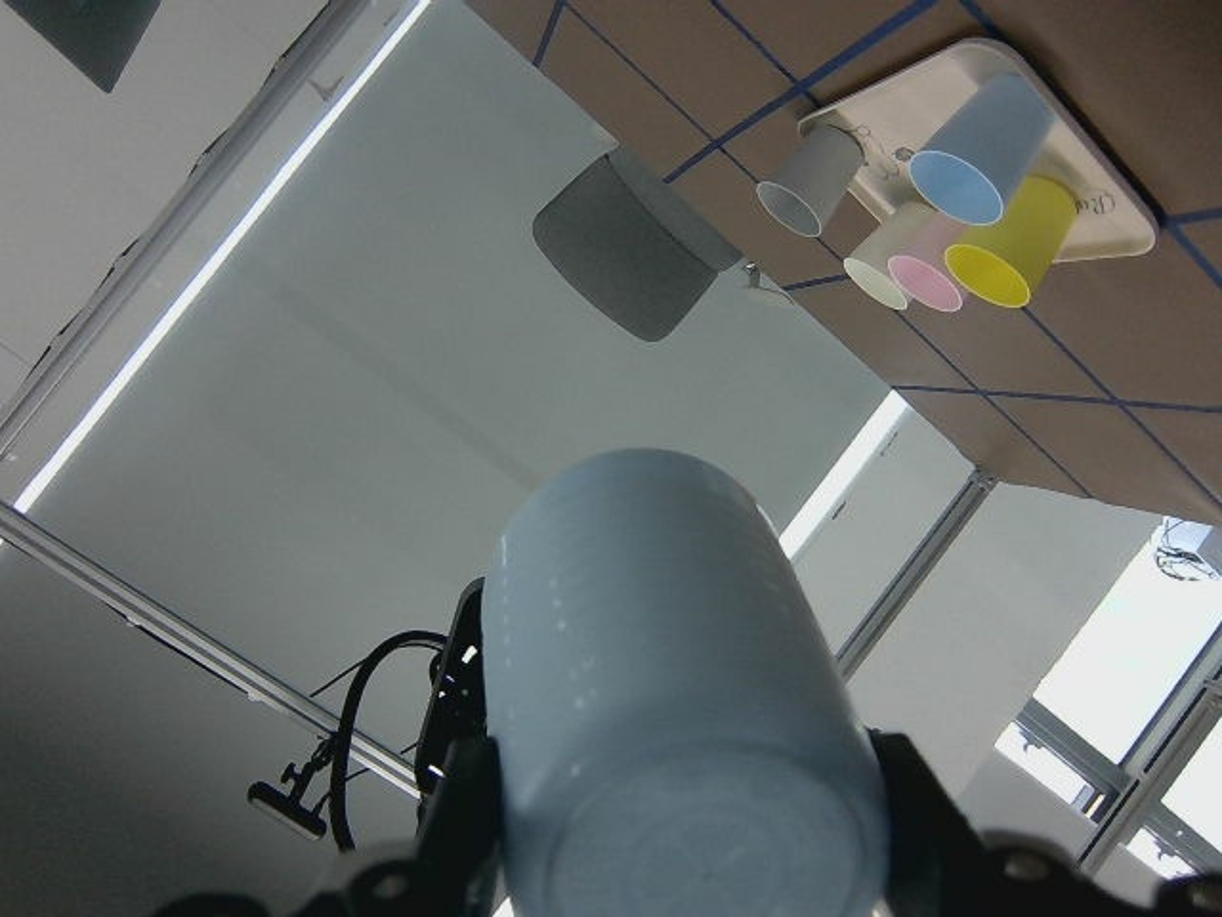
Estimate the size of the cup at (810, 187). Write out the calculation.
Real size ≈ 10.3 cm
Opposite edges: (778, 220), (855, 141)
Size in pixels = √((855 − 778)² + (220 − 141)²) = 110 px
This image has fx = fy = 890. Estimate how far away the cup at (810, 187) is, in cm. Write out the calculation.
Distance from the camera = focal length × real size / size in pixels = 890 × 10.3 / 110 = 83.3 cm
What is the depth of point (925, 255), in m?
0.776
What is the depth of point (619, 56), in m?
1.024
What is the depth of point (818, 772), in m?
0.117
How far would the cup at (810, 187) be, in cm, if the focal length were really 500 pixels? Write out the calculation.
Distance from the camera = focal length × real size / size in pixels = 500 × 10.3 / 110 = 46.8 cm
